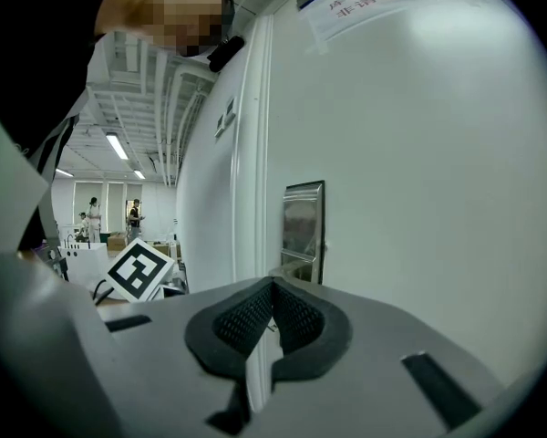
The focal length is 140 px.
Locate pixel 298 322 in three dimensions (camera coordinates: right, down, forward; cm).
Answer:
(1.5, 6.5, 7.5)

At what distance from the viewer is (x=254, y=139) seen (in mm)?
284

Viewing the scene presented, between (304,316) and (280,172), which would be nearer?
(304,316)

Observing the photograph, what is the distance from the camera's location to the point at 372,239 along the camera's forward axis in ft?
0.424

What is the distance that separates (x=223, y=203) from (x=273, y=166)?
0.266 metres

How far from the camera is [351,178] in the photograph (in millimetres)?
145

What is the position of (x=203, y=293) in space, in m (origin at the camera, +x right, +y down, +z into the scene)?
(-0.043, 0.047, 0.076)

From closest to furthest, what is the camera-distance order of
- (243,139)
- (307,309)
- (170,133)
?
(307,309) → (243,139) → (170,133)

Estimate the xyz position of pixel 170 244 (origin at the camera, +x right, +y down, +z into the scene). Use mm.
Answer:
(-2035, 522, 2373)

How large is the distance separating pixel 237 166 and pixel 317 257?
27.0cm

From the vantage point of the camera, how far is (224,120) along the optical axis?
453 millimetres

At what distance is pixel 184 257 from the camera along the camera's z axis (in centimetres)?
186.6

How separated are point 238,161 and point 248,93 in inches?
8.22

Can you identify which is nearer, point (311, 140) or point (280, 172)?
point (311, 140)

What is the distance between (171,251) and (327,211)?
296.7cm

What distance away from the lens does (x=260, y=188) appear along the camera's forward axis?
27.8cm

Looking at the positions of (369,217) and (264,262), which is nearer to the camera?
(369,217)

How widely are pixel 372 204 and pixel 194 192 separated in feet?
3.761

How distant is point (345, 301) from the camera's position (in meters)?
0.068

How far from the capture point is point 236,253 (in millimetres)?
322

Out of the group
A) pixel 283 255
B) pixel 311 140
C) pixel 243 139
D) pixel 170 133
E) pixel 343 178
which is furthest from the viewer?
pixel 170 133

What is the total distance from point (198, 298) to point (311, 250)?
0.145m

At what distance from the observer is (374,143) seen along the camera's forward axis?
0.390 feet
